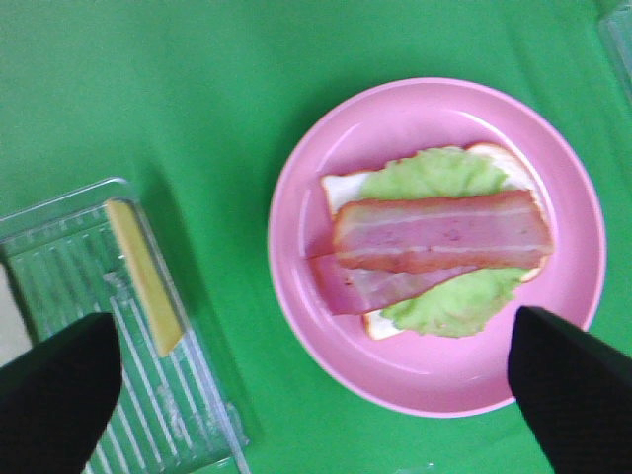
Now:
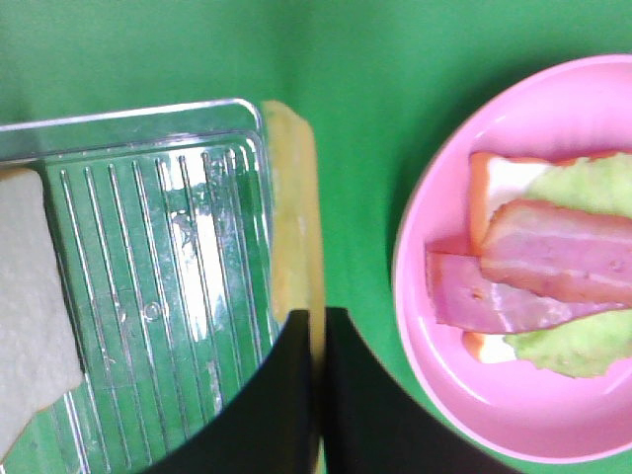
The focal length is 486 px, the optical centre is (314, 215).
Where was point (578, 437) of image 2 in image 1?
[481, 392]
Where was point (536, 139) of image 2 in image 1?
[367, 155]
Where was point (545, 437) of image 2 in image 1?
[451, 397]
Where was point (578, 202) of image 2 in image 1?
[405, 194]
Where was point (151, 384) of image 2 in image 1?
[116, 416]
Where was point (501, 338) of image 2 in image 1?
[378, 314]
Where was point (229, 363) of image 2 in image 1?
[175, 387]
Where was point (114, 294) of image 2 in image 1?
hidden
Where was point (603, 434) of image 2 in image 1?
[503, 385]
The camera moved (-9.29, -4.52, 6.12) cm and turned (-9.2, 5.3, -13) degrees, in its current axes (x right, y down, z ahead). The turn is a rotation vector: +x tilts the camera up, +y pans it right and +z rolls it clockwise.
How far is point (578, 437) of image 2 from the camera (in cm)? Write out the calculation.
Same point in image 1: (481, 392)
Lens distortion: small
Corrected for the turn = (481, 392) rotated by (9.2, -5.3, 13) degrees = (394, 331)
Parallax in x = 394 - 578 = -184 px
Pixels from centre = 394 - 314 = 80 px
Depth = (focal length × move right - pixels from centre × move ahead) / parallax = (486 × (-9.29) - 80 × 6.12) / (-184) = (-4514.94 - 489.6) / (-184) = -5004.54 / (-184) = 27.2 cm
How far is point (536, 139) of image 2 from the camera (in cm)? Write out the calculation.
Same point in image 1: (367, 155)
Lens distortion: small
Corrected for the turn = (367, 155) rotated by (9.2, -5.3, 13) degrees = (344, 84)
Parallax in x = 344 - 536 = -192 px
Pixels from centre = 344 - 314 = 30 px
Depth = (focal length × move right - pixels from centre × move ahead) / parallax = (486 × (-9.29) - 30 × 6.12) / (-192) = (-4514.94 - 183.6) / (-192) = -4698.54 / (-192) = 24.5 cm
